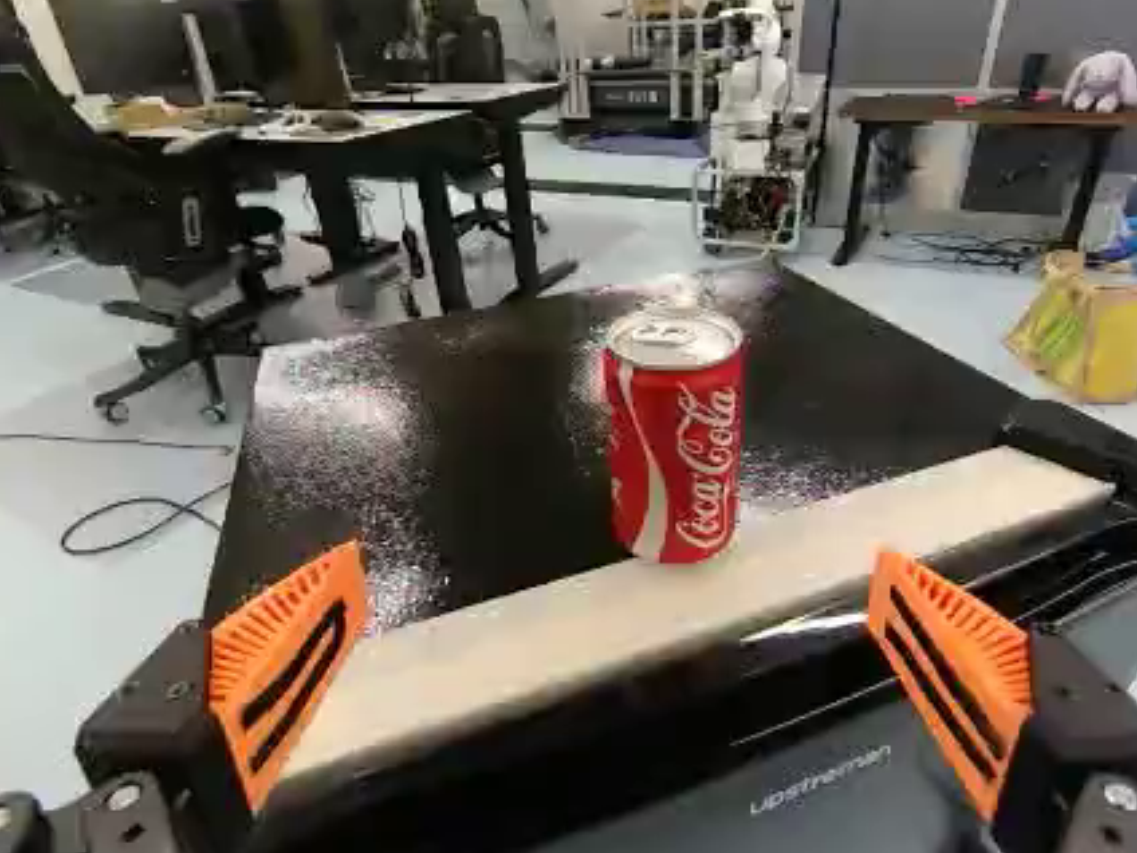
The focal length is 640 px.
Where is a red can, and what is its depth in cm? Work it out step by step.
Location: (671, 360)
Edges: (612, 435), (741, 435)
Apparent span = 741 − 612 = 129 px
Real span ≈ 5.2 cm
Depth = focal length × real span ÷ apparent span = 640 × 5.2 ÷ 129 = 25.8 cm
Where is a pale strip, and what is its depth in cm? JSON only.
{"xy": [414, 685], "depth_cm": 25.0}
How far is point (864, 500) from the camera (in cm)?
32.3
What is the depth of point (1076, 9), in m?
2.621
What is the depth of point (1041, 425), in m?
0.350
